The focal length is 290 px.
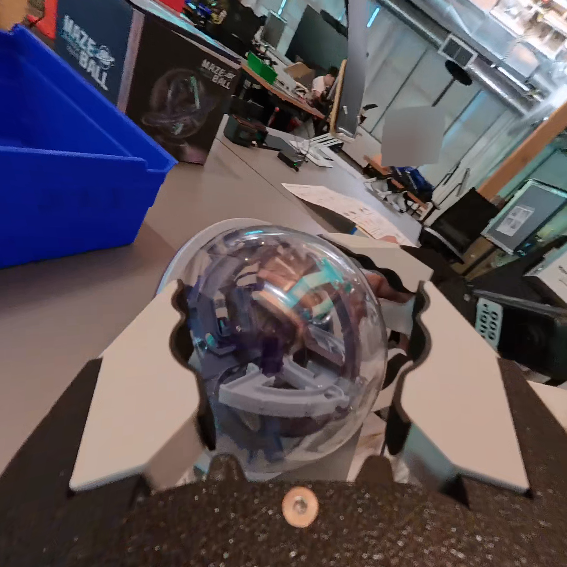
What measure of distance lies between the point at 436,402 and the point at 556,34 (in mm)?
6067

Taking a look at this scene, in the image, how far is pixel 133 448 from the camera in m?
0.06

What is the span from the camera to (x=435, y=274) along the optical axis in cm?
23.2

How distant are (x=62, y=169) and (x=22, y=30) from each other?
0.22 metres

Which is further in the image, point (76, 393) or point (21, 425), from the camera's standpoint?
point (21, 425)

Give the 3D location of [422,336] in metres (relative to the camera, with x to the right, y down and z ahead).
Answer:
(0.046, 0.018, 0.093)

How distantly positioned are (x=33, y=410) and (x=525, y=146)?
13.848 feet

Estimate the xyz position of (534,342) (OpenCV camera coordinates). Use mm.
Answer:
(171, 41, 184)

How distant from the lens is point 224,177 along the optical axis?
0.59 m

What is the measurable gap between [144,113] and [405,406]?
50.9 cm

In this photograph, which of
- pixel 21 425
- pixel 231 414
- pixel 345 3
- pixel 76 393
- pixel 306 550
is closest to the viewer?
pixel 306 550

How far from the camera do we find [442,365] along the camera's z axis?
0.259 feet

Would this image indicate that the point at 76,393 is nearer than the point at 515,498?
No

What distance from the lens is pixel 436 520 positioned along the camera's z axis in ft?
0.14

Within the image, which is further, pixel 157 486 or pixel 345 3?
pixel 345 3

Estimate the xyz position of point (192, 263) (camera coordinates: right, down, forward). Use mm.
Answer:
(-46, -9, 154)

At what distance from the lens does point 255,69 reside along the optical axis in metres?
3.10

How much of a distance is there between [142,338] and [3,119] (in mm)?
390

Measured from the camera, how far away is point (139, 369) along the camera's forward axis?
8.3 cm

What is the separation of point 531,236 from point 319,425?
160.4 centimetres

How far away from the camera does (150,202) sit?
29.5cm

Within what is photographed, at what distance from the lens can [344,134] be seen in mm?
1194

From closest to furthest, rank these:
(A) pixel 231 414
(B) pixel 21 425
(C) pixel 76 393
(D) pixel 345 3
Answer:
(C) pixel 76 393
(A) pixel 231 414
(B) pixel 21 425
(D) pixel 345 3
